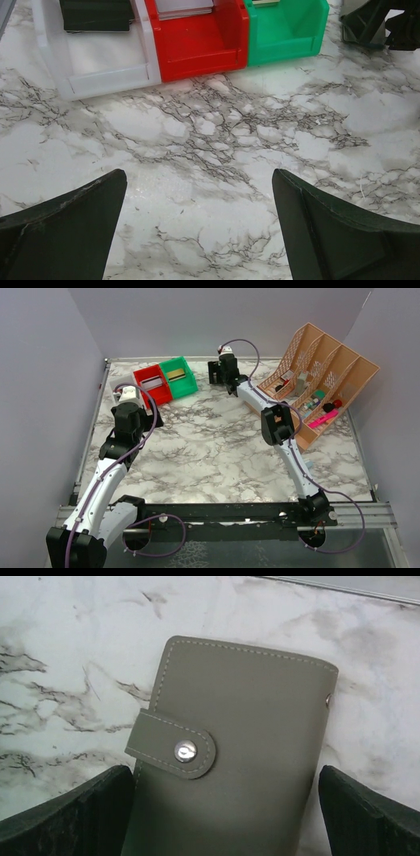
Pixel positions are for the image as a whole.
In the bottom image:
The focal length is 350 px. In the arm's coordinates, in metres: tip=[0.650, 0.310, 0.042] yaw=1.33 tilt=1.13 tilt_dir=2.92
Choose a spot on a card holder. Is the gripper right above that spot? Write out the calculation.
Card holder: pixel (231, 775)
Going straight down, the gripper lands at: (224, 773)
Offset right in the picture ~ 0.003 m
Offset up in the picture ~ -0.001 m
Picture right, in the arm's axes = (cos(yaw), sin(yaw)) = (cos(1.33), sin(1.33)) = (0.238, 0.971)
Picture up, in the arm's axes = (-sin(yaw), cos(yaw)) = (-0.971, 0.238)
Move = offset right * picture right + offset up * picture up = 0.003 * (0.238, 0.971) + (-0.001) * (-0.971, 0.238) = (0.002, 0.003) m
Target = tip + move = (0.650, 0.310) + (0.002, 0.003) = (0.652, 0.313) m
Distance to move = sqrt(0.002**2 + 0.003**2) = 0.004 m
Lined up (within 0.02 m)? 0.004 < 0.02, so yes
